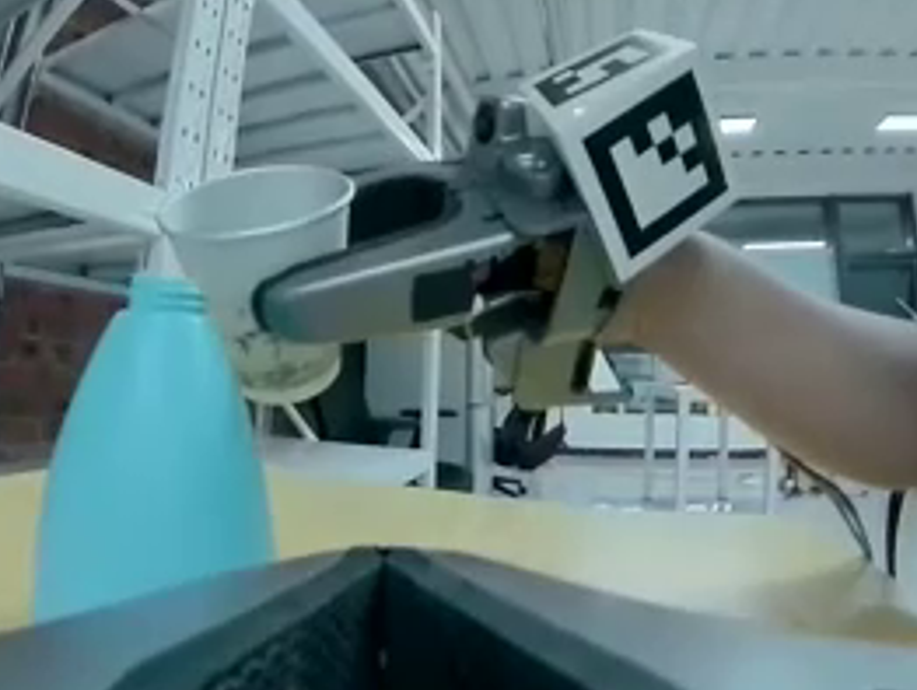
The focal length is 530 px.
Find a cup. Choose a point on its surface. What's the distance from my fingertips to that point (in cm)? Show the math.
Where the fingertips would meet: pixel (423, 535), depth ≈ 11.0 cm
Cup: pixel (264, 236), depth ≈ 18.3 cm
Forward = object depth - fingertip depth = 18.3 - 11.0 = 7.3 cm
Right of the fingertips ≈ -5.1 cm
Down from the fingertips ≈ -7.3 cm
Straight-line distance = √(forward² + right² + down²) = √(7.3² + (-5.1)² + (-7.3)²) = 11.5 cm
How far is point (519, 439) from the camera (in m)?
2.870
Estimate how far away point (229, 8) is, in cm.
65.7
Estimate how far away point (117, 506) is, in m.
0.128
